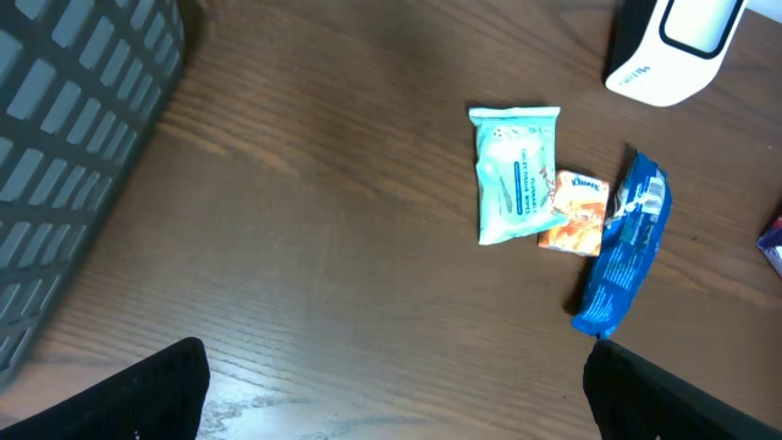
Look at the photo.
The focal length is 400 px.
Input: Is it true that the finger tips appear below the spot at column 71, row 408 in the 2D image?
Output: No.
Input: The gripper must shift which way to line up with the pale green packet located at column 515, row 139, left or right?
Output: Easy: right.
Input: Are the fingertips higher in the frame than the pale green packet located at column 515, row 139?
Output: No.
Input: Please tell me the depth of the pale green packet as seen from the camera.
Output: The camera is 36.8 cm from the pale green packet.
